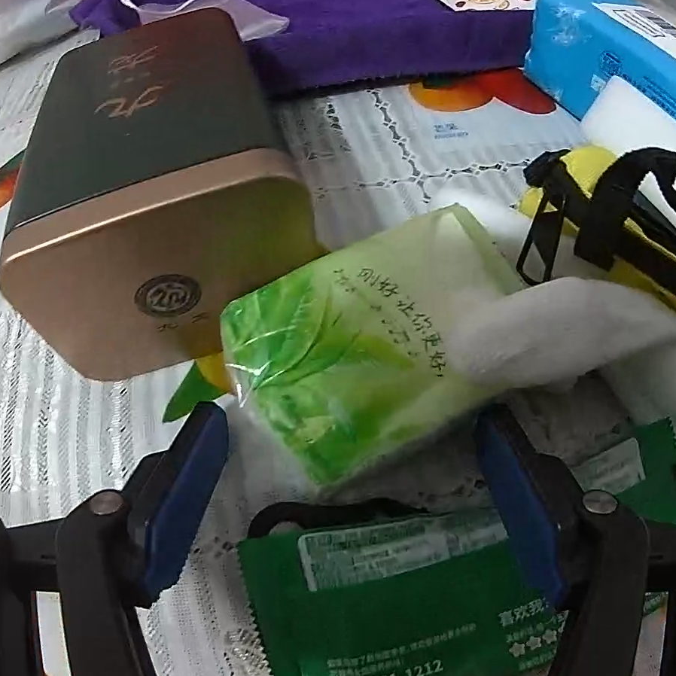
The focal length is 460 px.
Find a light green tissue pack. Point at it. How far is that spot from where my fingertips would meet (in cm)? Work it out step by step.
Where the fingertips would meet: pixel (350, 412), depth ≈ 13.1 cm
Light green tissue pack: pixel (336, 354), depth ≈ 10.5 cm
Forward = object depth - fingertip depth = 10.5 - 13.1 = -2.6 cm
Right of the fingertips ≈ -0.3 cm
Down from the fingertips ≈ -2.0 cm
Straight-line distance = √(forward² + right² + down²) = √((-2.6)² + (-0.3)² + (-2.0)²) = 3.3 cm
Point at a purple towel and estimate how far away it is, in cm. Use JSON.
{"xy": [360, 8], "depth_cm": 28.6}
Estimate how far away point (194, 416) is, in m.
0.109
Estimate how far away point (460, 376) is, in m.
0.100
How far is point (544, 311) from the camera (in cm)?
9.6
